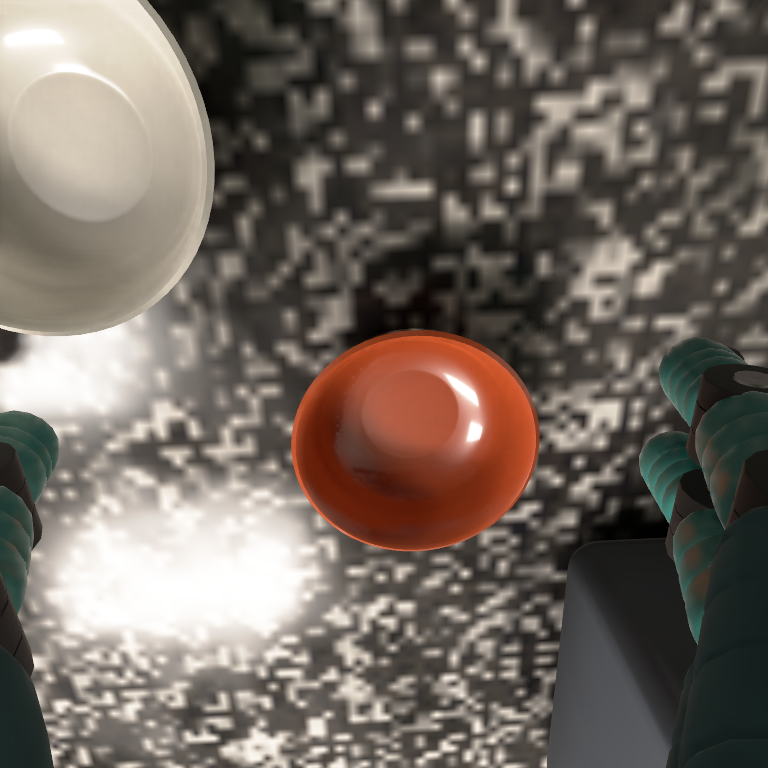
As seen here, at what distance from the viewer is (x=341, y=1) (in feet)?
0.475

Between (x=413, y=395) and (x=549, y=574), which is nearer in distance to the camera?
(x=413, y=395)

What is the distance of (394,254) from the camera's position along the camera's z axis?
0.169 m

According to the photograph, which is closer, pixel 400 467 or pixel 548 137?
pixel 548 137

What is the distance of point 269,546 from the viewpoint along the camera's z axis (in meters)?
0.206

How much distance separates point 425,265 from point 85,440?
0.126 meters

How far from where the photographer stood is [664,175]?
163 millimetres

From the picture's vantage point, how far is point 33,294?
145 mm

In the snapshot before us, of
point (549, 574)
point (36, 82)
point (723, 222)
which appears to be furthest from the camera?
point (549, 574)

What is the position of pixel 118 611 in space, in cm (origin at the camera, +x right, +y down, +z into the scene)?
(-10.1, 8.7, 21.5)

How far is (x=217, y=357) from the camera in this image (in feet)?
0.587

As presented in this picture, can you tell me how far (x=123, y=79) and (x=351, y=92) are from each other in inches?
2.28

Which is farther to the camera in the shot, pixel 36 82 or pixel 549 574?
pixel 549 574

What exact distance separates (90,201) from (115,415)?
0.224 ft

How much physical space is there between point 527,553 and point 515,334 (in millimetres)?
86

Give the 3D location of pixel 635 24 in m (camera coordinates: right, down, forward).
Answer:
(0.066, -0.095, 0.149)

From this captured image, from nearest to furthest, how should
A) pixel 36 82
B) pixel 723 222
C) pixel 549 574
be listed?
pixel 36 82, pixel 723 222, pixel 549 574

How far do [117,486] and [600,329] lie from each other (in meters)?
0.170

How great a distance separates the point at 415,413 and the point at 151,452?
9.0 cm

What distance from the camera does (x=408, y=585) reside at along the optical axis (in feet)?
0.705

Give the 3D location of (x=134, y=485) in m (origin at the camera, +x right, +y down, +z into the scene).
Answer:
(-0.086, 0.035, 0.195)

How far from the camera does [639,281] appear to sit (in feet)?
0.572

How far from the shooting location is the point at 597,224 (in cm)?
16.7
